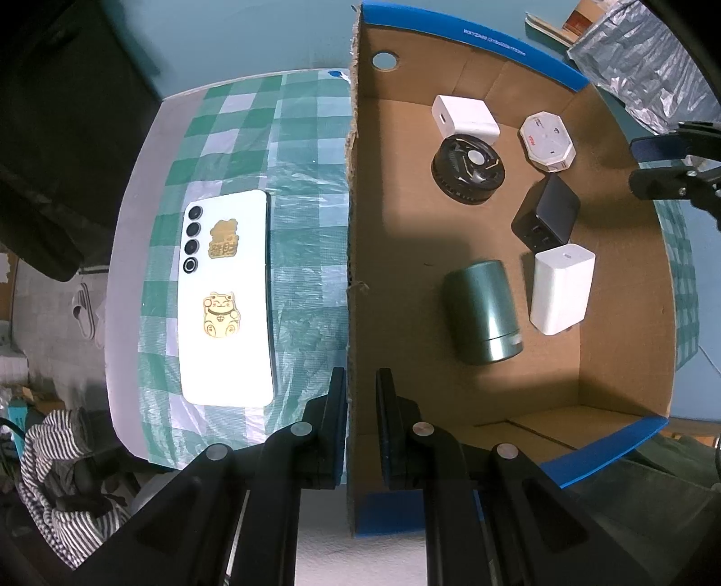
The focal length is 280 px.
Question: If I drew a straight line from the black fan located at <468, 169> to the dark power adapter located at <548, 217>, how long would it be?
Answer: Going straight from the black fan located at <468, 169> to the dark power adapter located at <548, 217> covers 7.4 centimeters.

Question: Which has the larger depth value, the green checked cloth located at <306, 180> or the green cylinder located at <483, 310>?
Answer: Between the green checked cloth located at <306, 180> and the green cylinder located at <483, 310>, the more distant from the lens is the green checked cloth.

Question: What's the distance from my viewpoint to the dark power adapter located at <548, 217>?
Answer: The camera sees the dark power adapter located at <548, 217> at a depth of 17.2 centimeters.

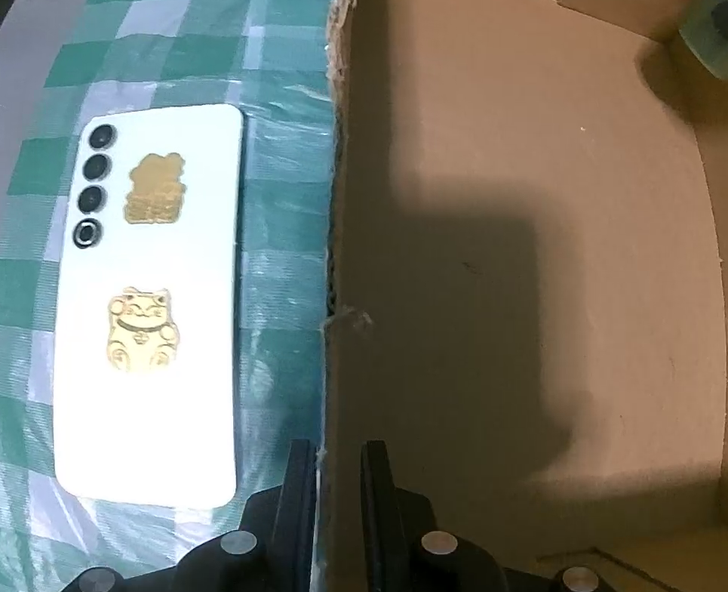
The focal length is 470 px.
Question: If I drew a straight line from the surface at <563, 469> to the green-and-white checked tablecloth located at <216, 13>, how long would it be?
Answer: Going straight from the surface at <563, 469> to the green-and-white checked tablecloth located at <216, 13> covers 26.7 centimeters.

Question: Which has the larger depth value, the green-and-white checked tablecloth located at <216, 13> or the surface at <7, 463>?
Answer: Between the green-and-white checked tablecloth located at <216, 13> and the surface at <7, 463>, the more distant from the lens is the green-and-white checked tablecloth located at <216, 13>.

Question: What's the distance from my viewpoint to the surface at <29, 168>?
Answer: The camera sees the surface at <29, 168> at a depth of 16.8 centimeters.

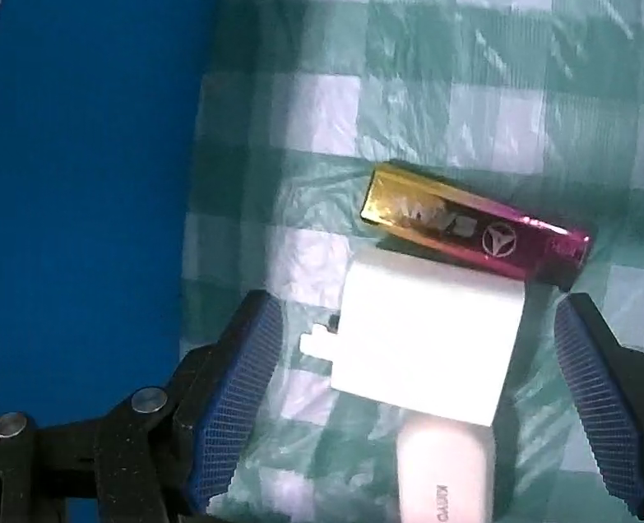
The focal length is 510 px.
Question: If I drew a straight line from the gold-pink bar located at <479, 230> to the white oval case located at <446, 488>, how long would it be?
Answer: Going straight from the gold-pink bar located at <479, 230> to the white oval case located at <446, 488> covers 9.7 centimeters.

Question: Which has the larger depth value, the surface at <254, 100> or the surface at <527, 26>?
Answer: Between the surface at <254, 100> and the surface at <527, 26>, the more distant from the lens is the surface at <254, 100>.

Question: What's the distance from my viewpoint to the white oval case located at <446, 488>?
Answer: The camera sees the white oval case located at <446, 488> at a depth of 17.3 centimeters.

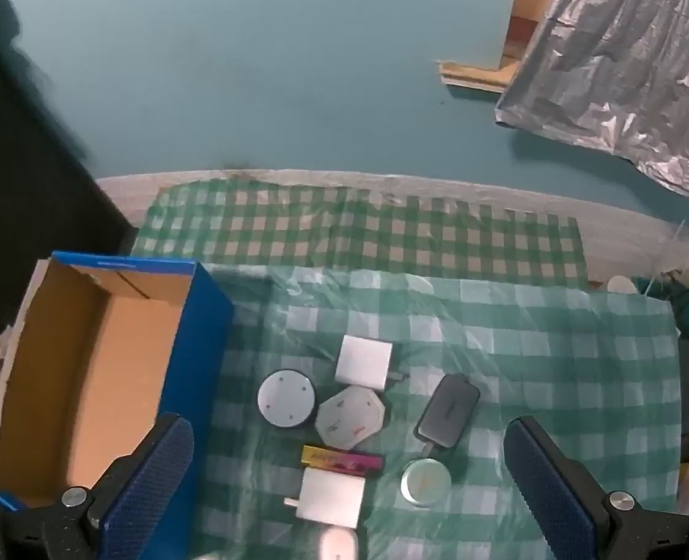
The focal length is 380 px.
Question: If I drew a straight line from the green checked cloth located at <546, 357> to the round tin located at <426, 480>, how long would it be?
Answer: Going straight from the green checked cloth located at <546, 357> to the round tin located at <426, 480> covers 20.4 centimeters.

Question: Which has the larger depth value, the round tin located at <426, 480> or the round grey puck located at <285, 398>?
Answer: Between the round tin located at <426, 480> and the round grey puck located at <285, 398>, the more distant from the lens is the round grey puck.

Question: What's the distance from my viewpoint to the white square block located at <364, 363>?
Answer: The camera sees the white square block located at <364, 363> at a depth of 36.3 centimeters.

